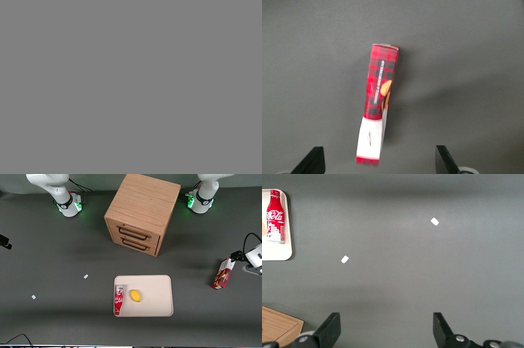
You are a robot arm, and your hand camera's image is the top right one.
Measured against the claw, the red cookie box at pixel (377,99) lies left.
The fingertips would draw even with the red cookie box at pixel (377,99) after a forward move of 0.14m.
